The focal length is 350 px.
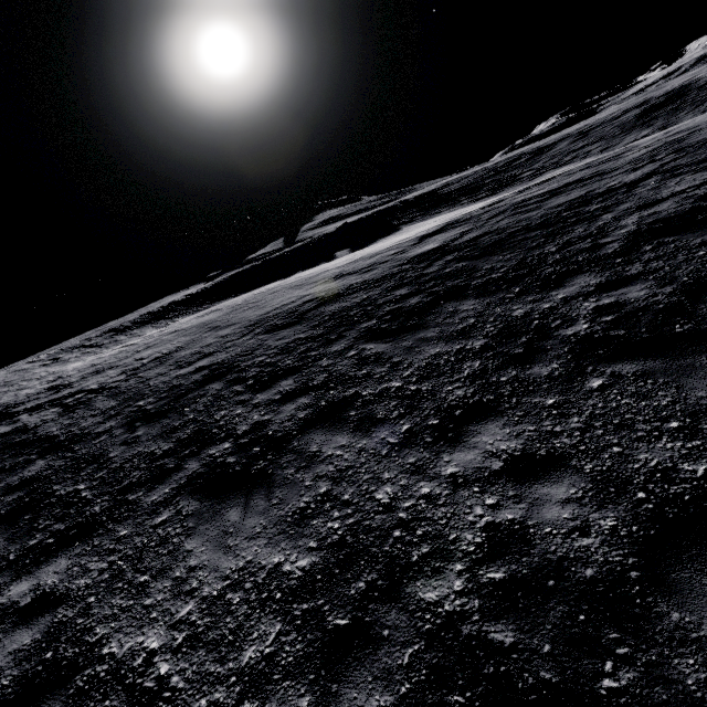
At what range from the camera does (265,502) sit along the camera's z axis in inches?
174

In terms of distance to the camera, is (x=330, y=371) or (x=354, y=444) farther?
(x=330, y=371)

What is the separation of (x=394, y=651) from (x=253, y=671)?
1180 mm

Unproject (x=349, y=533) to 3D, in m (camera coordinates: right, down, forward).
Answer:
(-0.04, 1.84, 3.62)

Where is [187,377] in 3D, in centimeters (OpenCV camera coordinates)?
(-435, 62, 925)

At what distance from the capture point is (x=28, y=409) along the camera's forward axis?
38.6 ft

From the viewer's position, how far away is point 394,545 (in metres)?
3.35

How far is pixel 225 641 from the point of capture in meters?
3.12

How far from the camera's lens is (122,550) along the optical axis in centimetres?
454

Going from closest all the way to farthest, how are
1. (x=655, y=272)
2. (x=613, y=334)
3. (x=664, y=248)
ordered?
(x=613, y=334)
(x=655, y=272)
(x=664, y=248)

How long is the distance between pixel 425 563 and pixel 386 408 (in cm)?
236

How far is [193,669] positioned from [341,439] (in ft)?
8.95

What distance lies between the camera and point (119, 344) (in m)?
19.7

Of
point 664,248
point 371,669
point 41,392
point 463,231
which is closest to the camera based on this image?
point 371,669

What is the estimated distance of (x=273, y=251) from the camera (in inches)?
1881

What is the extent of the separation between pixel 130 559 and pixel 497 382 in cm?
520

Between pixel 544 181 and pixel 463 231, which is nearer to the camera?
pixel 463 231

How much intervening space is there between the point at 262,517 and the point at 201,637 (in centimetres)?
122

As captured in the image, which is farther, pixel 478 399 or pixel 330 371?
pixel 330 371

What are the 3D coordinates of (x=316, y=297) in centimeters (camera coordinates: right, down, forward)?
(-123, -186, 1180)

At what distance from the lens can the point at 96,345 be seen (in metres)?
20.8

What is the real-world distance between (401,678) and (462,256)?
9.47 metres

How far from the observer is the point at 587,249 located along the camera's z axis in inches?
293
